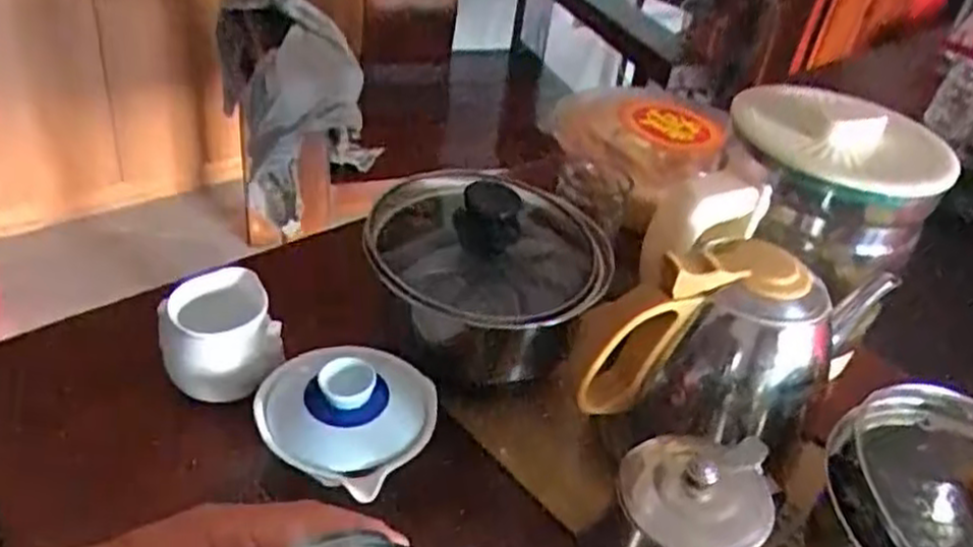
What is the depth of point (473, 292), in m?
0.52
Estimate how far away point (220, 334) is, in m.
0.48
